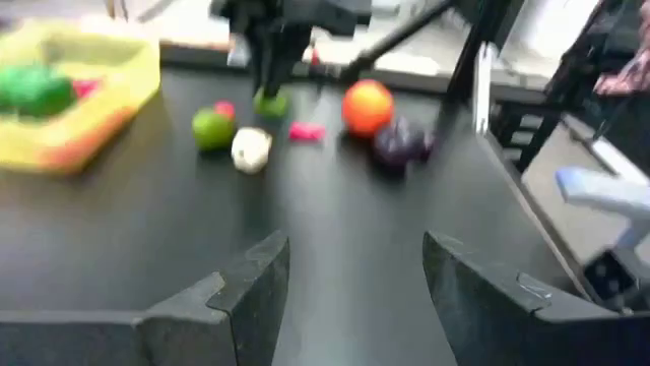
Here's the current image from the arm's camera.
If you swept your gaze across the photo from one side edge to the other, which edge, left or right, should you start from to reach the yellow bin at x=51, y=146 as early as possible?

left

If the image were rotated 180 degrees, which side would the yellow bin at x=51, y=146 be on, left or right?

right

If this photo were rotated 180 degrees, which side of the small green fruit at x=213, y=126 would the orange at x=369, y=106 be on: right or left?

left

